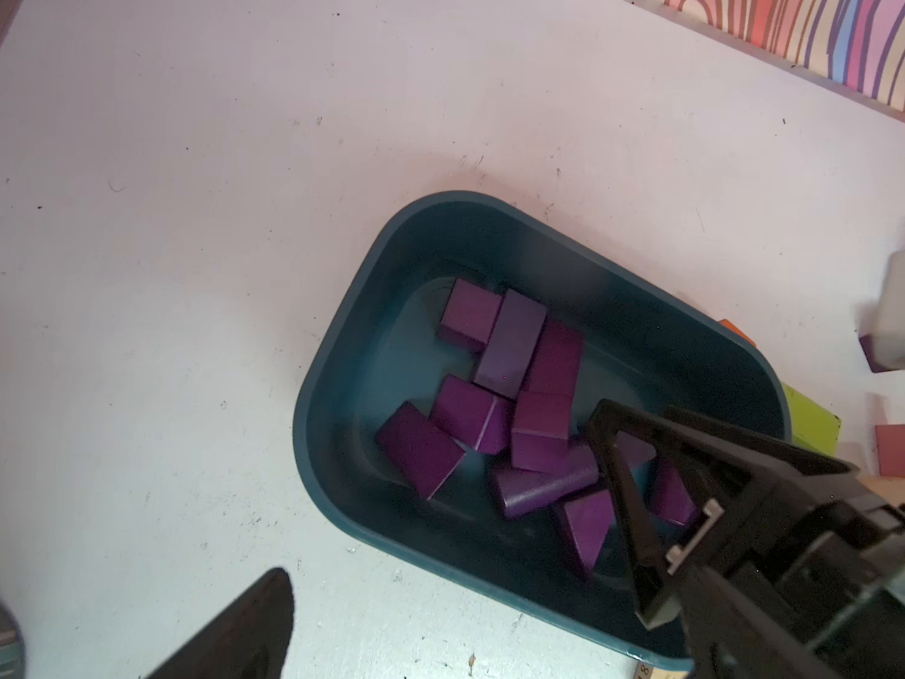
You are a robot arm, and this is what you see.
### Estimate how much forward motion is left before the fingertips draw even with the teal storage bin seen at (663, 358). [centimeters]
18.0 cm

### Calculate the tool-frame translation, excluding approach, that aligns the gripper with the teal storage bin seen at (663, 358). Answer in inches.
right: 4.5 in, down: 1.3 in

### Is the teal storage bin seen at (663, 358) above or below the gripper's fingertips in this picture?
above

